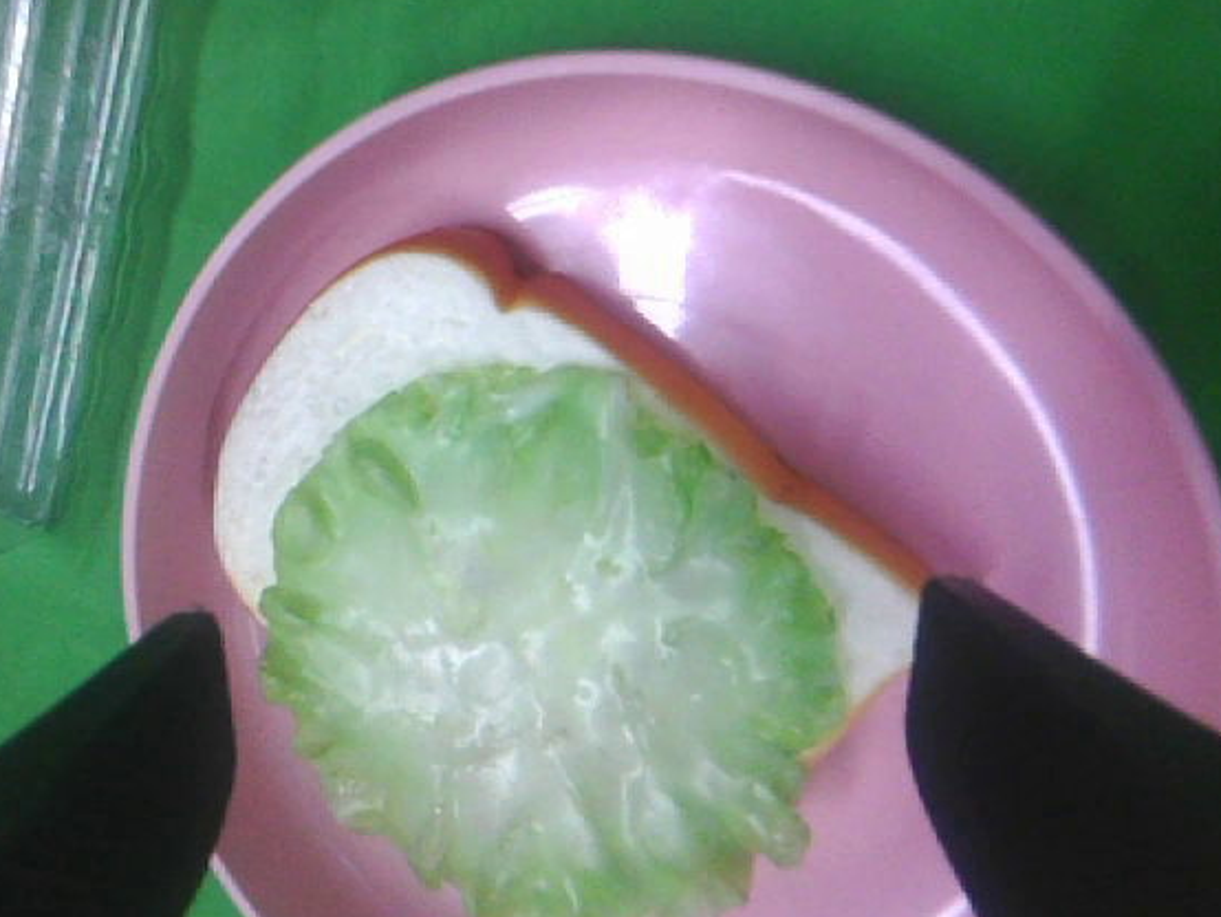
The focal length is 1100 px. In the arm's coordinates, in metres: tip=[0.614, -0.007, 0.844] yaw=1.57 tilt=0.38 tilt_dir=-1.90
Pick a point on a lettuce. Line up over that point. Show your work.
Lettuce: at (549, 677)
Going straight down, the gripper lands at: (709, 454)
Error right in the image ≈ -0.028 m
Error up in the image ≈ -0.048 m
Image right, in the arm's axes = (cos(yaw), sin(yaw)) = (cos(1.57), sin(1.57)) = (0.001, 1.000)
Image up, in the arm's axes = (-sin(yaw), cos(yaw)) = (-1.000, 0.001)
Move = error right × image right + error up × image up = -0.028 × (0.001, 1.000) + (-0.048) × (-1.000, 0.001) = (0.048, -0.028) m
Goal = tip + move = (0.614, -0.007) + (0.048, -0.028) = (0.662, -0.035) m
Distance to move = √(0.048² + (-0.028)²) = 0.056 m
Lined up already (within 0.02 m)? 0.056 ≥ 0.02, so no
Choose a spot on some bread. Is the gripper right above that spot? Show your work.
Bread: at (362, 353)
Going straight down, the gripper lands at: (709, 454)
Error right in the image ≈ -0.075 m
Error up in the image ≈ 0.011 m
Image right, in the arm's axes = (cos(yaw), sin(yaw)) = (cos(1.57), sin(1.57)) = (0.001, 1.000)
Image up, in the arm's axes = (-sin(yaw), cos(yaw)) = (-1.000, 0.001)
Move = error right × image right + error up × image up = -0.075 × (0.001, 1.000) + 0.011 × (-1.000, 0.001) = (-0.011, -0.075) m
Goal = tip + move = (0.614, -0.007) + (-0.011, -0.075) = (0.603, -0.082) m
Distance to move = √((-0.011)² + (-0.075)²) = 0.076 m
Lined up (within 0.02 m)? 0.076 ≥ 0.02, so no
